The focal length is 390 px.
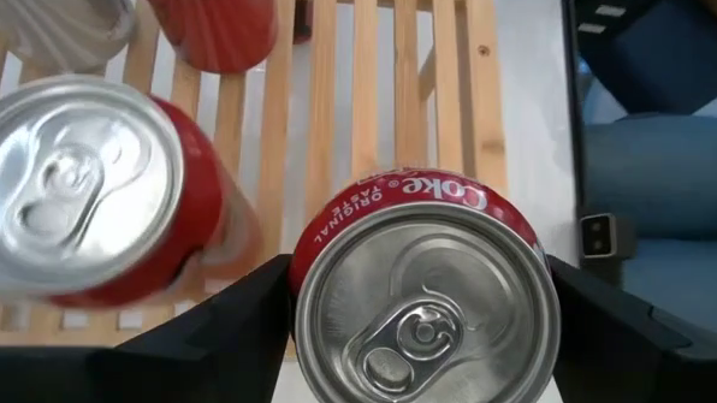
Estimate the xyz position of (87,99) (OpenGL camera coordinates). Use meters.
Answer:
(-0.069, 0.026, -0.099)

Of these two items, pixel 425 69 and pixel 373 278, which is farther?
pixel 425 69

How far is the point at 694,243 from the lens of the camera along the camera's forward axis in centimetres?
53.6

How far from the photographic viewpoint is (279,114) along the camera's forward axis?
23.2 centimetres

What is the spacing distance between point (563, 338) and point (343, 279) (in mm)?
48

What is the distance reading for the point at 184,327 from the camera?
0.213 feet

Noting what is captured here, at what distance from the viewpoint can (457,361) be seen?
84mm

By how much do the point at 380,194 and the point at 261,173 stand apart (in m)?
0.151

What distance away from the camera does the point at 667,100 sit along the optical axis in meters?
0.735

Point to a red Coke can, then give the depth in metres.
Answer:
(426, 312), 0.084 metres

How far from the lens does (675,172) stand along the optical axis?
525 mm

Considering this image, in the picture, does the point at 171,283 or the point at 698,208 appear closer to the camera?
the point at 171,283

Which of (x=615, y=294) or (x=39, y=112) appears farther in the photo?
(x=39, y=112)

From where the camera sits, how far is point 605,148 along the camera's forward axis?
0.545 m

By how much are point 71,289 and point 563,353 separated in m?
0.109

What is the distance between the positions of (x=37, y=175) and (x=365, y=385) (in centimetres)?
9.1

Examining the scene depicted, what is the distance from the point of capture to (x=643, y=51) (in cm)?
75.1

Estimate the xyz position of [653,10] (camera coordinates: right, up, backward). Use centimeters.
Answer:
(52.5, 34.0, -69.2)
